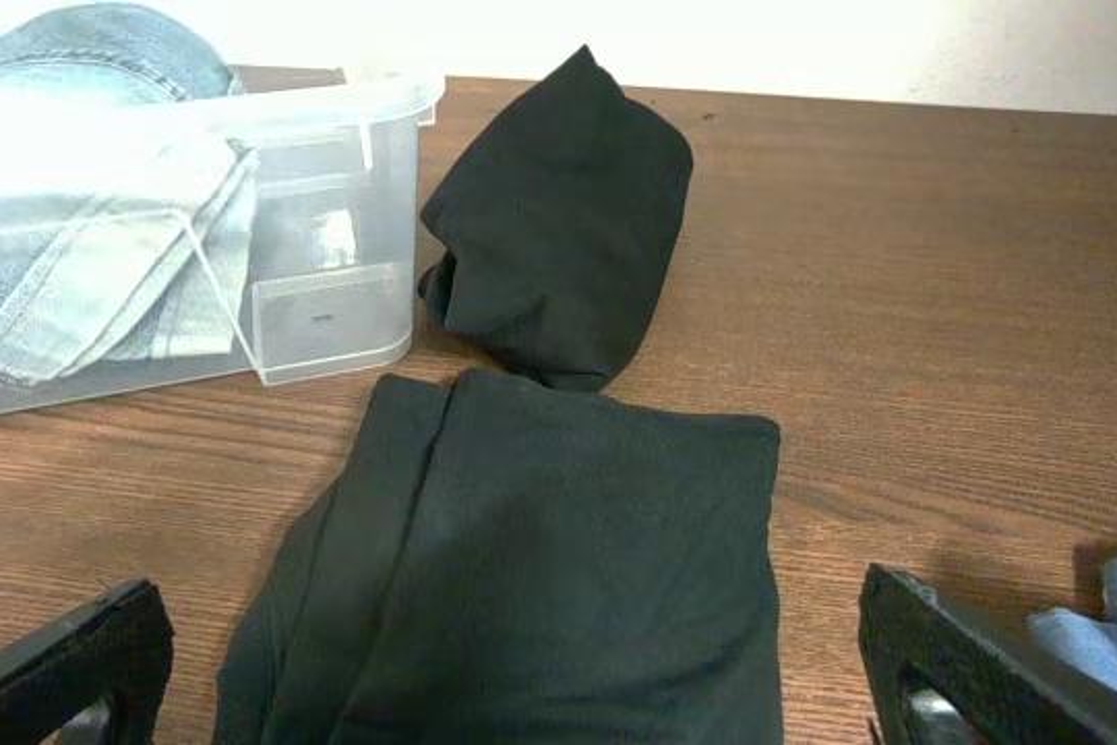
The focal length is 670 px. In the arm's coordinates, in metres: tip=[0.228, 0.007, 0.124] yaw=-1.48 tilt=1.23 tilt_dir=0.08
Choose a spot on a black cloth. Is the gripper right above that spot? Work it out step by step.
Black cloth: pixel (534, 559)
Where the gripper would land: below the picture
Error right in the picture ≈ 0.019 m
Error up in the picture ≈ 0.076 m
Picture right, in the arm's axes = (cos(yaw), sin(yaw)) = (cos(-1.48), sin(-1.48)) = (0.091, -0.996)
Picture up, in the arm's axes = (-sin(yaw), cos(yaw)) = (0.996, 0.091)
Move = error right × picture right + error up × picture up = 0.019 × (0.091, -0.996) + 0.076 × (0.996, 0.091) = (0.077, -0.012) m
Goal = tip + move = (0.228, 0.007) + (0.077, -0.012) = (0.305, -0.005) m
Length of the move = √(0.077² + (-0.012)²) = 0.078 m
Lined up (within 0.02 m)? 0.078 ≥ 0.02, so no
